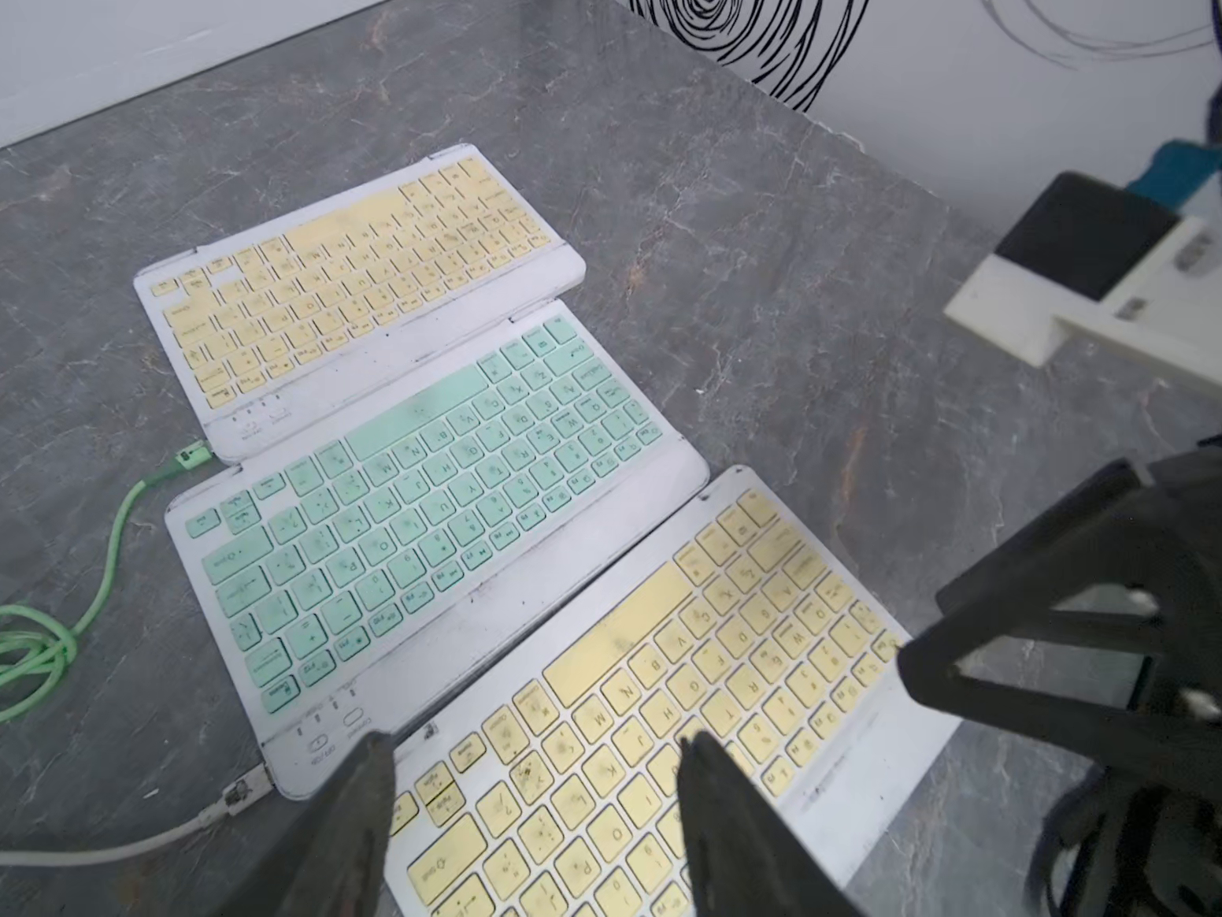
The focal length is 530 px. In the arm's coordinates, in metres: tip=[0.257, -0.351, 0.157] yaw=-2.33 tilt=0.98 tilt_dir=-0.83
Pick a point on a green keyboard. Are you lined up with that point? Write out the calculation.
Green keyboard: at (342, 547)
Going straight down, the gripper lands at: (506, 758)
Error right in the picture ≈ -0.082 m
Error up in the picture ≈ 0.085 m
Picture right, in the arm's axes = (cos(yaw), sin(yaw)) = (cos(-2.33), sin(-2.33)) = (-0.688, -0.725)
Picture up, in the arm's axes = (-sin(yaw), cos(yaw)) = (0.725, -0.688)
Move = error right * picture right + error up * picture up = -0.082 * (-0.688, -0.725) + 0.085 * (0.725, -0.688) = (0.118, 0.001) m
Goal = tip + move = (0.257, -0.351) + (0.118, 0.001) = (0.375, -0.350) m
Distance to move = sqrt(0.118^2 + 0.001^2) = 0.118 m
Lined up (within 0.02 m)? 0.118 >= 0.02, so no
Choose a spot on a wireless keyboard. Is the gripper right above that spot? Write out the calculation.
Wireless keyboard: at (405, 511)
Going straight down, the gripper lands at: (506, 758)
Error right in the picture ≈ -0.053 m
Error up in the picture ≈ 0.103 m
Picture right, in the arm's axes = (cos(yaw), sin(yaw)) = (cos(-2.33), sin(-2.33)) = (-0.688, -0.725)
Picture up, in the arm's axes = (-sin(yaw), cos(yaw)) = (0.725, -0.688)
Move = error right * picture right + error up * picture up = -0.053 * (-0.688, -0.725) + 0.103 * (0.725, -0.688) = (0.111, -0.032) m
Goal = tip + move = (0.257, -0.351) + (0.111, -0.032) = (0.368, -0.383) m
Distance to move = sqrt(0.111^2 + (-0.032)^2) = 0.116 m
Lined up (within 0.02 m)? 0.116 >= 0.02, so no
